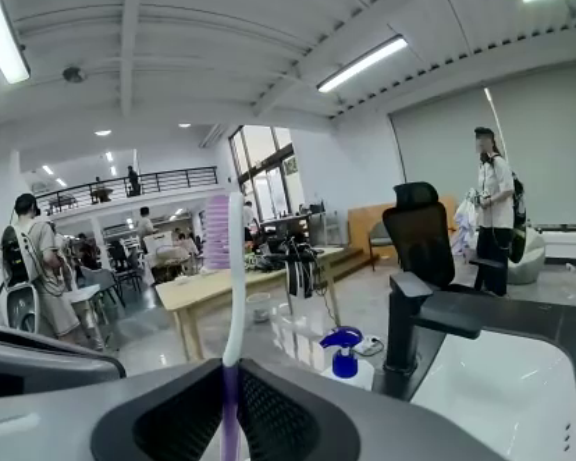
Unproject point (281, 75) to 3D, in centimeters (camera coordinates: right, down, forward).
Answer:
(0.6, -188.9, 236.9)

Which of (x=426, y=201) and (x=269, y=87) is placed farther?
(x=269, y=87)

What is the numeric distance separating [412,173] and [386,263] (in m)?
1.68

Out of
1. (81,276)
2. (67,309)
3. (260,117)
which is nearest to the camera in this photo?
(67,309)

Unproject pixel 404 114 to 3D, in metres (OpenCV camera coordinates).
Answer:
(2.148, -2.089, 3.585)

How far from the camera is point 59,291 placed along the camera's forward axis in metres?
0.98

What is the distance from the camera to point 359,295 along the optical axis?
254.5 cm

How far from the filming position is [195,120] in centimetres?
262.7

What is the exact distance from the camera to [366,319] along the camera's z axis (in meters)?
1.96

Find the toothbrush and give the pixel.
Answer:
(237, 327)

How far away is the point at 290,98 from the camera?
10.805 feet

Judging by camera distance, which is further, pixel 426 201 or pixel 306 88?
pixel 306 88

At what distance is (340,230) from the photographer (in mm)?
4798

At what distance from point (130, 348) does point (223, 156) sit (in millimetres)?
4977

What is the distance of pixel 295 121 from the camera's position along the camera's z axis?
12.533 ft

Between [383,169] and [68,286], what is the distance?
5.12 meters

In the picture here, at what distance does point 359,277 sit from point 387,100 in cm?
316.1

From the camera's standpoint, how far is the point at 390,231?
1372 millimetres
